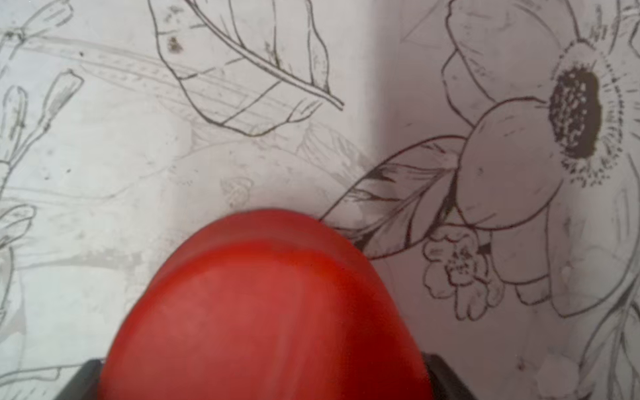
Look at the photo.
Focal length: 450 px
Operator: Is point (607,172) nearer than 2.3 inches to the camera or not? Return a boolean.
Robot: False
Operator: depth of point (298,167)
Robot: 4.6 inches
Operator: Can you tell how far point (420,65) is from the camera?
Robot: 4.7 inches
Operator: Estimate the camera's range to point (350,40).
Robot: 4.5 inches
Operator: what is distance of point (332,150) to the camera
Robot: 4.6 inches
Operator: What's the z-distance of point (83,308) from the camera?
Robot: 4.4 inches
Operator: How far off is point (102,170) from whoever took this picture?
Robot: 4.3 inches
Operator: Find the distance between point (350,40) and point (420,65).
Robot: 0.8 inches
